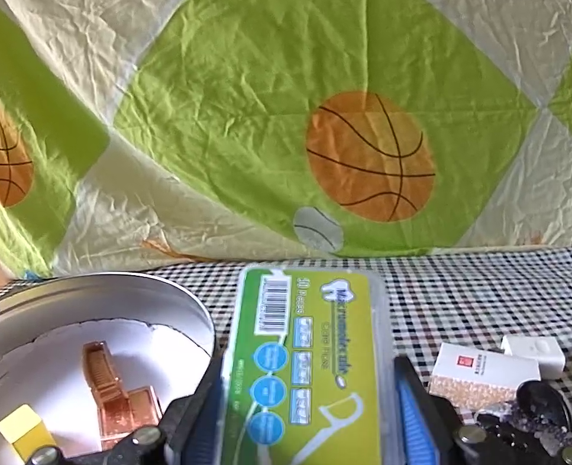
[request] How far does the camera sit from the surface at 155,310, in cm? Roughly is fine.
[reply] Roughly 29 cm.
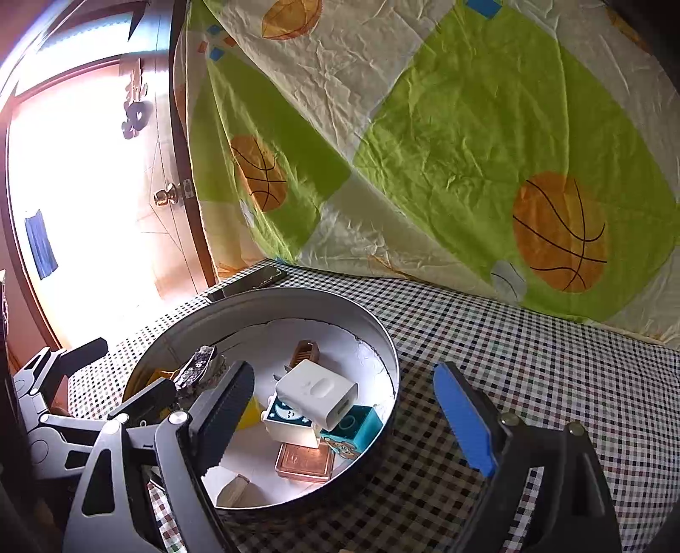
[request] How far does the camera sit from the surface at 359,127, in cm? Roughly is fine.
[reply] Roughly 31 cm.
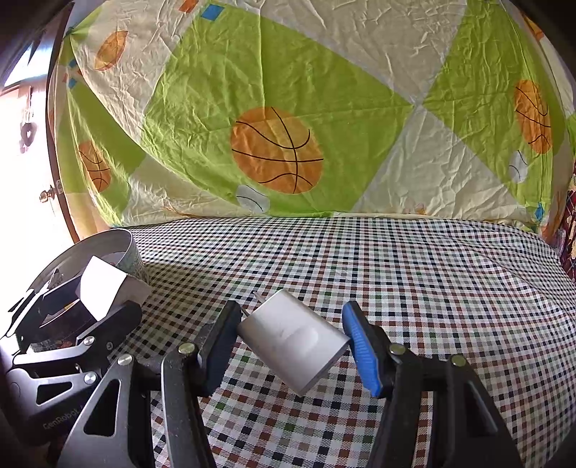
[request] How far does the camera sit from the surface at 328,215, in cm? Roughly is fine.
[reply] Roughly 41 cm.
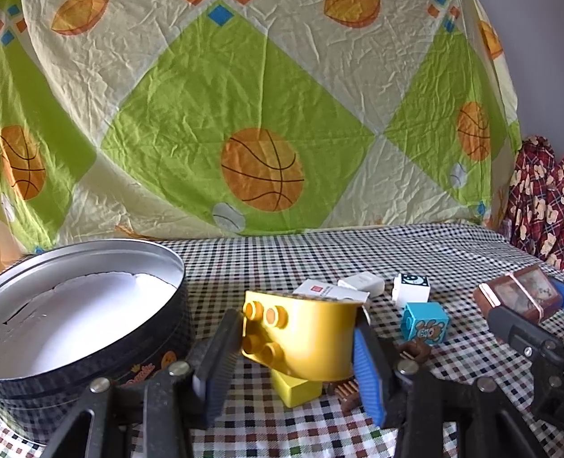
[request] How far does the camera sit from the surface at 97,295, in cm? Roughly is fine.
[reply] Roughly 28 cm.
